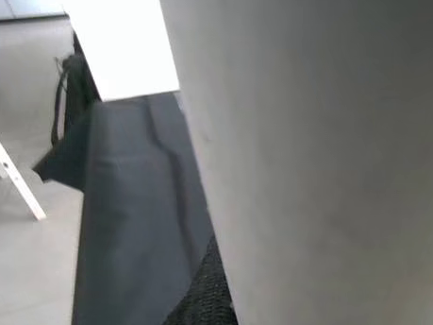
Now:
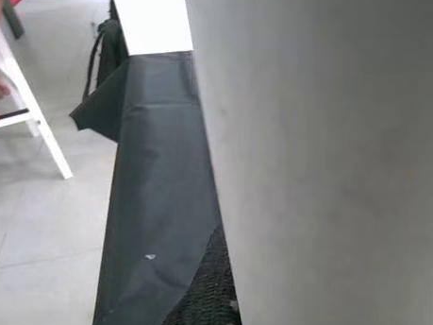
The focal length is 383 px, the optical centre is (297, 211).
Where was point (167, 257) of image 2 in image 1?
out of view
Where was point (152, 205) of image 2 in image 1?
[122, 275]
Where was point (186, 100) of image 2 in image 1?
[154, 150]
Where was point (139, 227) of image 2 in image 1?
[108, 302]
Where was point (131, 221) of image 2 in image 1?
[100, 296]
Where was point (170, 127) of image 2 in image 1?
[138, 182]
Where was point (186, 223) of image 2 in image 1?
[159, 294]
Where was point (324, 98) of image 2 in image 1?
out of view
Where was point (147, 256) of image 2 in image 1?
out of view
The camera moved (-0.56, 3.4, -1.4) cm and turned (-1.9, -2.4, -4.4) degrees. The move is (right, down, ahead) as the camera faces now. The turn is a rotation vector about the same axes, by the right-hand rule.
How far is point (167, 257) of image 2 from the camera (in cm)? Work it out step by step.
In image 1: out of view, so can't triangulate
Depth by eye: about 27.3 cm
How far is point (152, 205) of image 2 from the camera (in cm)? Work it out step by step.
In image 1: (122, 275)
Lens distortion: small
Without the rotation = (122, 275) rotated by (1.9, 2.4, 4.4) degrees = (138, 248)
Parallax in y = 248 - 205 = 43 px
Pixels from centre = 248 - 211 = 37 px
Depth = (focal length * move down - pixels from centre * move ahead) / parallax = (383 * 3.4 - 37 * (-1.4)) / 43 = (1302.2 - (-51.8)) / 43 = 1354 / 43 = 31.5 cm
